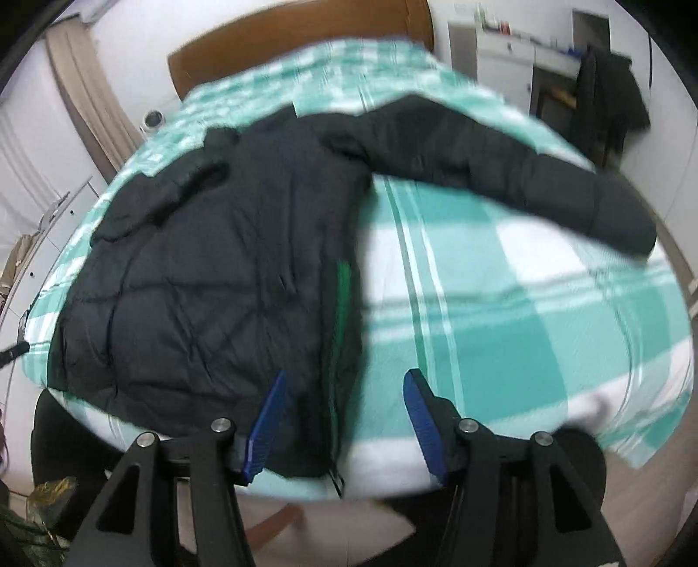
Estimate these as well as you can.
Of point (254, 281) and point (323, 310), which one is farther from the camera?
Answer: Point (254, 281).
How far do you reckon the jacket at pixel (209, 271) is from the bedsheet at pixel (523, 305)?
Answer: 250 mm.
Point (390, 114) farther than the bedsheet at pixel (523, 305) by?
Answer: 113 mm.
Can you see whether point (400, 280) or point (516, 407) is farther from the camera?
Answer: Point (400, 280).
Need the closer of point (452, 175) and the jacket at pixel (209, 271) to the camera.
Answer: The jacket at pixel (209, 271).
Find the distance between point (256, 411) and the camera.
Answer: 81 mm.
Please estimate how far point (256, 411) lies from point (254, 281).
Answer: 122 mm.
